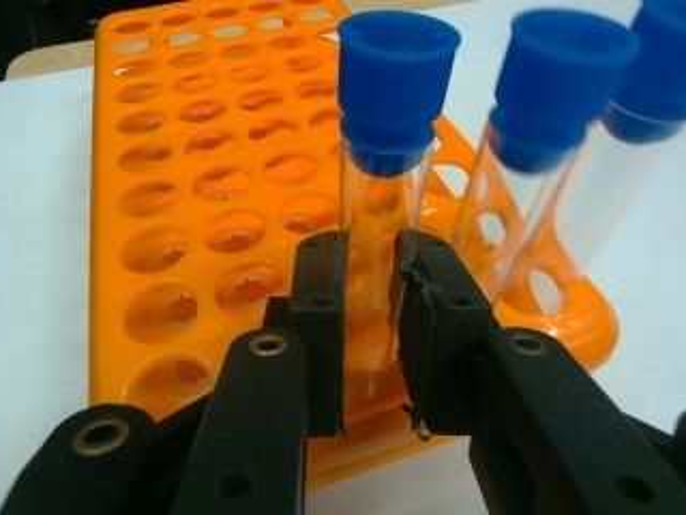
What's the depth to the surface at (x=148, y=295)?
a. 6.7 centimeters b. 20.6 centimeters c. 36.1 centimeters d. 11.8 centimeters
d.

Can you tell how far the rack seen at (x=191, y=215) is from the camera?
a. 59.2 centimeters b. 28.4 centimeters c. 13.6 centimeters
c.

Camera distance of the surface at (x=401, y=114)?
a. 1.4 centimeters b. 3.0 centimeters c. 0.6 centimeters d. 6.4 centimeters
d.

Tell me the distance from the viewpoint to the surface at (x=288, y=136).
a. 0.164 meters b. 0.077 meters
a.

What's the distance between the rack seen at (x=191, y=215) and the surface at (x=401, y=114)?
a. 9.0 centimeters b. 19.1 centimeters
a.

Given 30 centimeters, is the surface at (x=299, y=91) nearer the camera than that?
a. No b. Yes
b.

